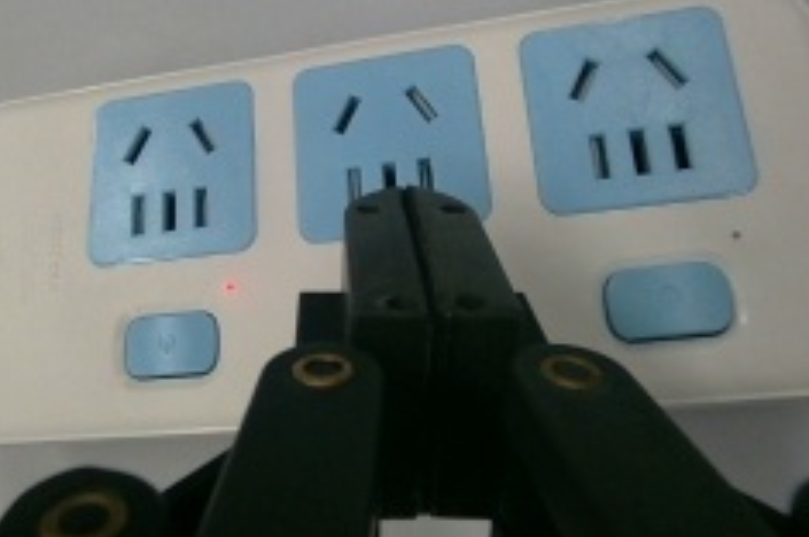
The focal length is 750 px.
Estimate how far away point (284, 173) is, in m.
0.138
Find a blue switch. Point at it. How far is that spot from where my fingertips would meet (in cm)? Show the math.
Where the fingertips would meet: pixel (385, 236), depth ≈ 11.2 cm
Blue switch: pixel (669, 301), depth ≈ 11.6 cm
Forward = object depth - fingertip depth = 11.6 - 11.2 = 0.4 cm
Right of the fingertips ≈ 4.5 cm
Down from the fingertips ≈ 1.0 cm
Straight-line distance = √(forward² + right² + down²) = √(0.4² + 4.5² + 1.0²) = 4.6 cm
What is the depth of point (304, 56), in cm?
14.4
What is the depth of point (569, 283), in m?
0.121
